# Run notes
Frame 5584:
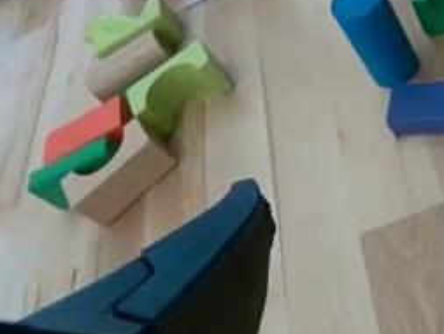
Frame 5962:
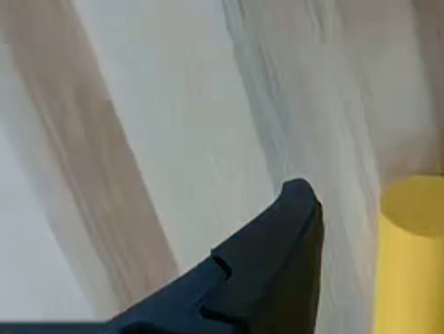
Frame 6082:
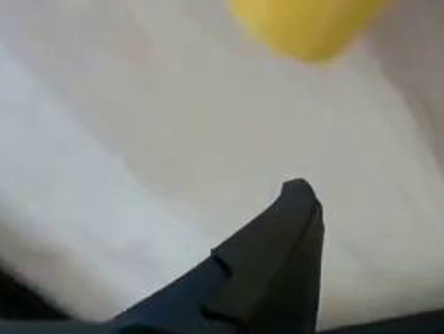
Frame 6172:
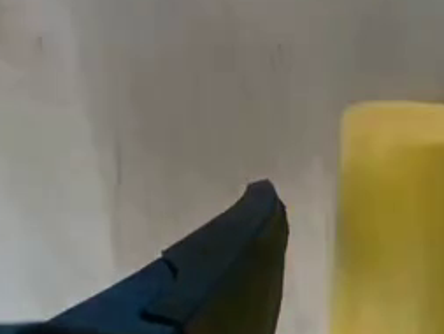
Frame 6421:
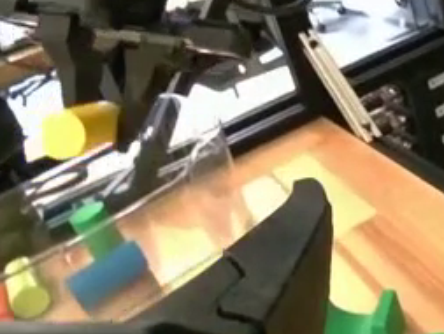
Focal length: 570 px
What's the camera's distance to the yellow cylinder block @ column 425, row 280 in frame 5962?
144 millimeters
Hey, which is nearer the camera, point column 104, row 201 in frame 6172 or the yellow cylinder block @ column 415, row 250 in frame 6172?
The yellow cylinder block @ column 415, row 250 in frame 6172
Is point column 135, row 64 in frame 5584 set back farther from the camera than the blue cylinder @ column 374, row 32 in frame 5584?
Yes
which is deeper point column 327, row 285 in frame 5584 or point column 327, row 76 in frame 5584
Point column 327, row 76 in frame 5584
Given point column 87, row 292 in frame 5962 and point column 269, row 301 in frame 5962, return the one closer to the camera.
Point column 269, row 301 in frame 5962
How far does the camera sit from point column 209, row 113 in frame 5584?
391 millimeters
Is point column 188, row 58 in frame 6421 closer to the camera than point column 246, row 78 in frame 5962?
No
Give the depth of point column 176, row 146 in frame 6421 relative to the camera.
661 millimeters
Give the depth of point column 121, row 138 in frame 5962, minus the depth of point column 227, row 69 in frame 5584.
-217 millimeters
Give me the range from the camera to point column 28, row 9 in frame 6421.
398 millimeters
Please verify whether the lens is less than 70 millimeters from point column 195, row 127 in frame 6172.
No
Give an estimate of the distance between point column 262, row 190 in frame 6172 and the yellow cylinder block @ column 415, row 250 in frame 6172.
29 millimeters
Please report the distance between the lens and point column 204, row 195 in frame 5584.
355 millimeters
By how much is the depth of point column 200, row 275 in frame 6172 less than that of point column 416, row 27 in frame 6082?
53 millimeters
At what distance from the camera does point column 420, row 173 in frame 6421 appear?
496 millimeters
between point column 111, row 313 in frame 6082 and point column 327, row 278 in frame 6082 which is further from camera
Point column 111, row 313 in frame 6082
